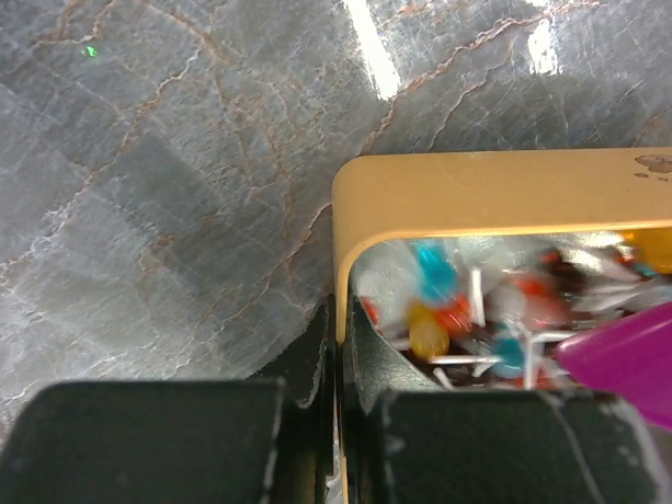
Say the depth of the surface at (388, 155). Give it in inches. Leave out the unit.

5.3

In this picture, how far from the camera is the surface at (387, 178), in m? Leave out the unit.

0.121

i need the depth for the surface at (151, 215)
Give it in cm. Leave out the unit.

12.3

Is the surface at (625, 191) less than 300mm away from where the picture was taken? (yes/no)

yes

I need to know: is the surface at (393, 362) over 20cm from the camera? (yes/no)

no

